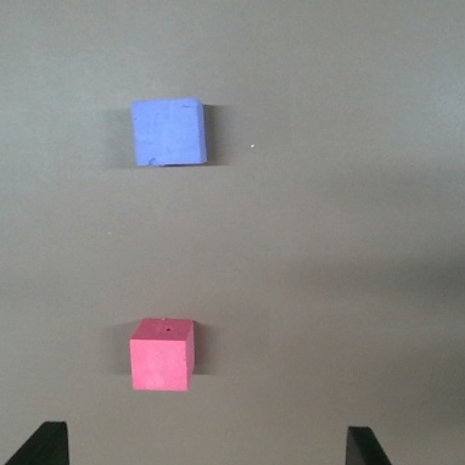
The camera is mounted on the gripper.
**Question:** Pushing a blind up over this picture from the bottom, which disappears first: the purple-blue cube at (169, 138) or the red-pink cube at (162, 342)?
**Answer:** the red-pink cube

**Question:** If a loop walks image rows from top to bottom, which of the purple-blue cube at (169, 138) or the red-pink cube at (162, 342) does it hit first?
**Answer:** the purple-blue cube

